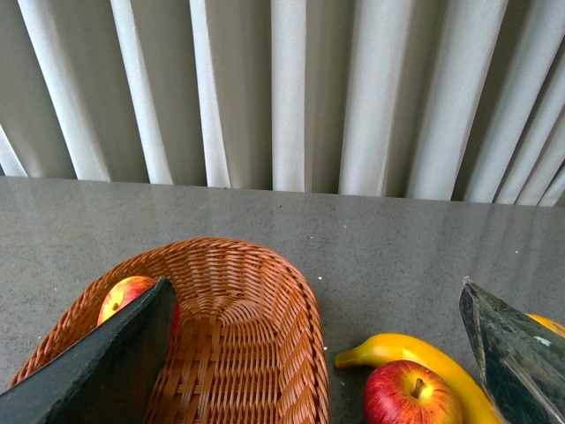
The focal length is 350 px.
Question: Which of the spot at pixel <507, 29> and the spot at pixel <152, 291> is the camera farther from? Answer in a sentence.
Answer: In this photo, of the spot at pixel <507, 29> and the spot at pixel <152, 291>, the more distant one is the spot at pixel <507, 29>.

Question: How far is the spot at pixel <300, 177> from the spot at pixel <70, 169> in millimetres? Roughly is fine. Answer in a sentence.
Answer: Measured in 3D, the distance from the spot at pixel <300, 177> to the spot at pixel <70, 169> is 508 mm.

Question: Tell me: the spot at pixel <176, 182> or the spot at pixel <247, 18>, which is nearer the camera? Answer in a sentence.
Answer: Of the spot at pixel <176, 182> and the spot at pixel <247, 18>, the lower depth value goes to the spot at pixel <247, 18>.

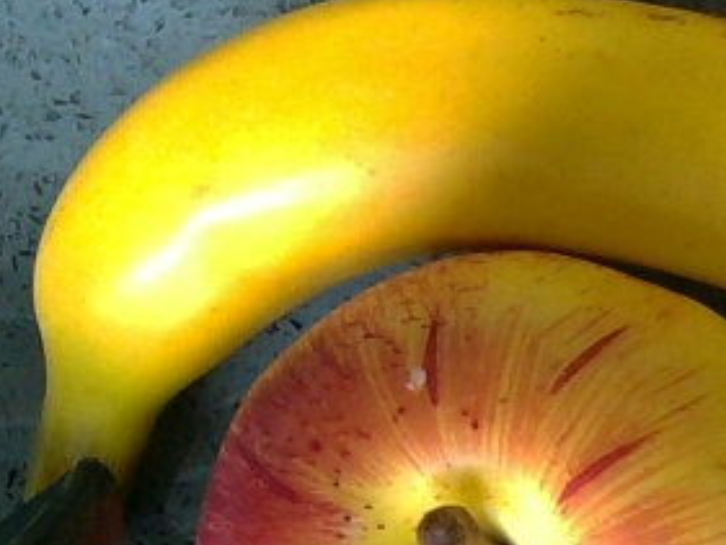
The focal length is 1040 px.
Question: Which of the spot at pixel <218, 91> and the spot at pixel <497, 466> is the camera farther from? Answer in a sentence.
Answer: In this photo, of the spot at pixel <218, 91> and the spot at pixel <497, 466>, the more distant one is the spot at pixel <218, 91>.

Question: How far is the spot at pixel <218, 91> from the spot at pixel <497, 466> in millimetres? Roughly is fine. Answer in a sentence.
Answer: Measured in 3D, the distance from the spot at pixel <218, 91> to the spot at pixel <497, 466> is 67 mm.

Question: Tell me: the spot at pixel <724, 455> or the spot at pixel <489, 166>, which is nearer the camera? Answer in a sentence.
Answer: Of the spot at pixel <724, 455> and the spot at pixel <489, 166>, the lower depth value goes to the spot at pixel <724, 455>.

